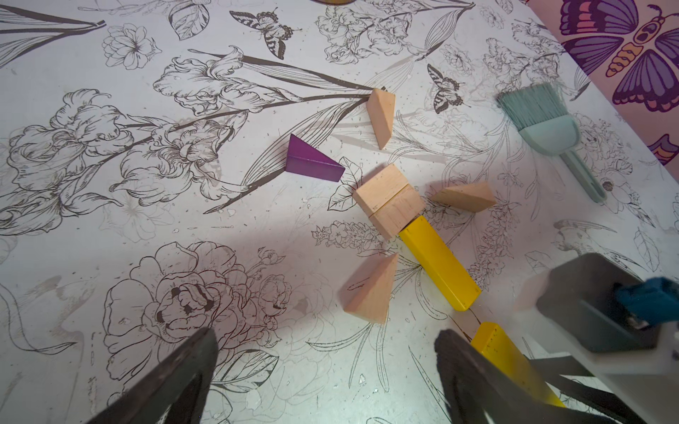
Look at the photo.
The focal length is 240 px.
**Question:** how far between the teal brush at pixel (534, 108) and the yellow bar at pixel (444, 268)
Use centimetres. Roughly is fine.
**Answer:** 33 cm

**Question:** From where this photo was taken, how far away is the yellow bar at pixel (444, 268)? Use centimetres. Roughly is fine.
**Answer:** 24 cm

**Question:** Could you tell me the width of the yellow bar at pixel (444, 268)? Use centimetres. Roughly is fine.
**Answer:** 3 cm

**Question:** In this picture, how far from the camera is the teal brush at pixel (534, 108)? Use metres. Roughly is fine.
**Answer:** 0.38 m

